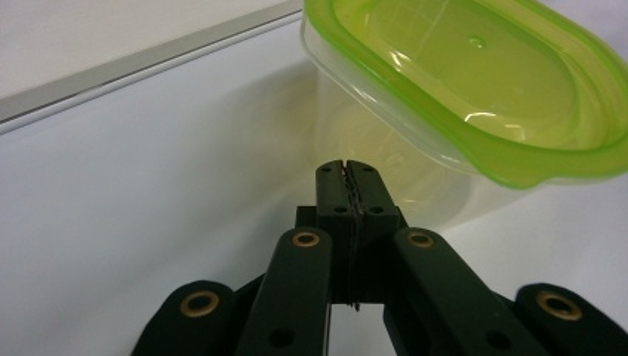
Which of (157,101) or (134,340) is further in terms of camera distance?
(157,101)

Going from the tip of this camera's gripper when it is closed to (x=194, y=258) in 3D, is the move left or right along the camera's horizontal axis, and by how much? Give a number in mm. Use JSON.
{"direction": "left", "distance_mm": 51}

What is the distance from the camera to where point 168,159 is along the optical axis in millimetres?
130

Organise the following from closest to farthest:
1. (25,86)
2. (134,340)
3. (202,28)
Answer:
(134,340) → (25,86) → (202,28)

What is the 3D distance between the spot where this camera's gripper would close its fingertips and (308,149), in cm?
3.7

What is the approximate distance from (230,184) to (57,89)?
0.08 m

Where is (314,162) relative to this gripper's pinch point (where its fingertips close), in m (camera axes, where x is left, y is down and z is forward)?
(0.009, -0.014, 0.024)

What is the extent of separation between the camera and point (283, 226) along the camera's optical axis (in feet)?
0.40

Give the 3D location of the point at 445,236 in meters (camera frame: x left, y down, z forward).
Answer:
(-0.051, 0.023, 0.125)

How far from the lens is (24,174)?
117 millimetres

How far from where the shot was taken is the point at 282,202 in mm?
128

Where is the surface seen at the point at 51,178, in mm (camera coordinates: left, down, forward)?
(97, 0, 118)

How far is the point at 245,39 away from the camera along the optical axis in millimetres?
176

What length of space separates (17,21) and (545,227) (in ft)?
0.81

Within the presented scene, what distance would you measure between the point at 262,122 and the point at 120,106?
62 mm

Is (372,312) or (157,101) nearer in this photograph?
(372,312)

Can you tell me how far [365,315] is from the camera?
108 millimetres

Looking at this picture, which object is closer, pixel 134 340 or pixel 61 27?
pixel 134 340

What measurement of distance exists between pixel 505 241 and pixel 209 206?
12.1 centimetres

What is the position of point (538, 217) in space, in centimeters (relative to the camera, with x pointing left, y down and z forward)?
(-10.0, 1.7, 14.3)

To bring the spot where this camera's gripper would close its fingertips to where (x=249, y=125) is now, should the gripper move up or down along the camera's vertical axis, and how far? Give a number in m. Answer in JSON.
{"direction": "up", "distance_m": 0.031}

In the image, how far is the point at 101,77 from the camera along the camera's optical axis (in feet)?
0.45

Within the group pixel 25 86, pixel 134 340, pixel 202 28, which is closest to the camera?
pixel 134 340

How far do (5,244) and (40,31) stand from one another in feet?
0.30

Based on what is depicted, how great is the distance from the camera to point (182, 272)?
0.11 meters

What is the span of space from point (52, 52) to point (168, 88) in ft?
0.15

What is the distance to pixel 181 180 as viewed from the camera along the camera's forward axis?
0.13 meters
